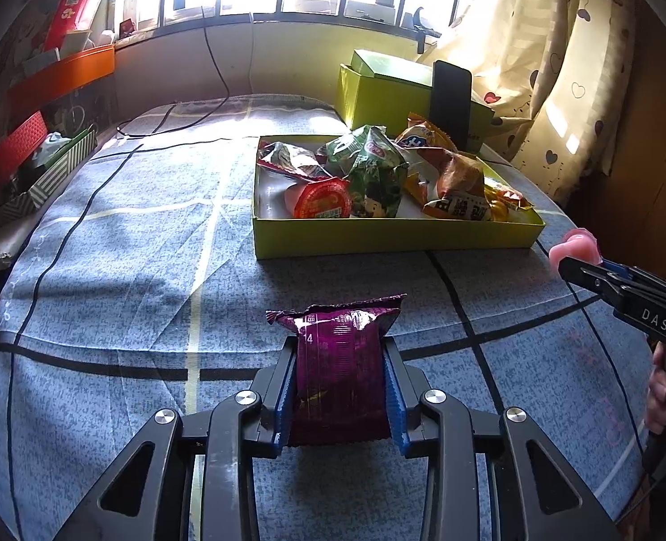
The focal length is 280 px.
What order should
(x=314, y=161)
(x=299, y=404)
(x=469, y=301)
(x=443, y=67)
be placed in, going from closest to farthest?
(x=299, y=404) < (x=469, y=301) < (x=314, y=161) < (x=443, y=67)

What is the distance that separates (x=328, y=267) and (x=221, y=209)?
109 mm

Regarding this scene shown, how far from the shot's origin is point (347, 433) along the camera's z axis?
0.094 metres

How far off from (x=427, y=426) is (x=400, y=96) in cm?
43.6

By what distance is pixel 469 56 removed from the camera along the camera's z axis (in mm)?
423

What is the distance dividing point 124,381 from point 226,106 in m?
0.491

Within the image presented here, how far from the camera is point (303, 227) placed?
0.552ft

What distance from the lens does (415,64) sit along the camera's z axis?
40.5 centimetres

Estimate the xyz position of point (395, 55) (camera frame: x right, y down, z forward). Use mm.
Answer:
(148, -518, 499)

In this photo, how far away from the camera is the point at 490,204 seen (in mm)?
242

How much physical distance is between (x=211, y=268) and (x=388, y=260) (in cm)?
12.4

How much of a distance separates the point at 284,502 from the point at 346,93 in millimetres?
510

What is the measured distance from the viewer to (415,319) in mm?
165

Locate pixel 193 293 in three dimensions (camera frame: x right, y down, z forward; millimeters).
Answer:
(-86, 14, 153)

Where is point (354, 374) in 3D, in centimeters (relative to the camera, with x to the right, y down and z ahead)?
(0.8, 3.9, 9.7)

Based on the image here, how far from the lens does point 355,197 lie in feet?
0.662

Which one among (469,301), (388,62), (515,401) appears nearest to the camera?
(515,401)

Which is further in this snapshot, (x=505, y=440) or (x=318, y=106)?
(x=318, y=106)

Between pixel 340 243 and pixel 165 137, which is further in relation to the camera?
pixel 165 137

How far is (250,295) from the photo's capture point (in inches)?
6.29

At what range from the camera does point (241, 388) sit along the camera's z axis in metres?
0.123

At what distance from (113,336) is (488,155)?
0.600 metres

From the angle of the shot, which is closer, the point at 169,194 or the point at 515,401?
the point at 515,401
